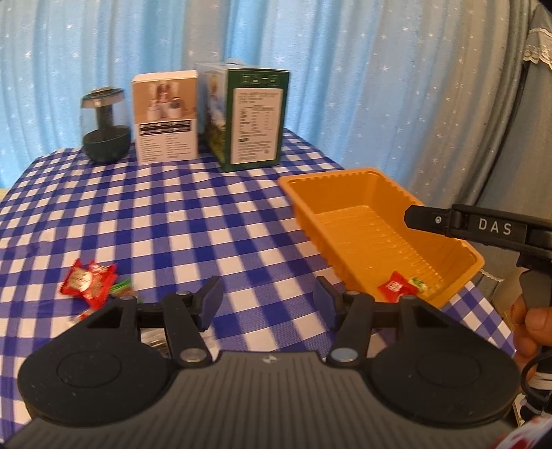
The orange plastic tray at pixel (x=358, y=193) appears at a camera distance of 45 centimetres.
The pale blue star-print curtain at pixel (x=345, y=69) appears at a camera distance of 71 centimetres.
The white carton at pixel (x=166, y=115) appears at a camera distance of 46 centimetres.
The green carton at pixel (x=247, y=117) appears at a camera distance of 45 centimetres.
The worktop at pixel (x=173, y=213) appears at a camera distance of 38 centimetres.
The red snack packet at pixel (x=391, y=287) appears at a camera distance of 28 centimetres.
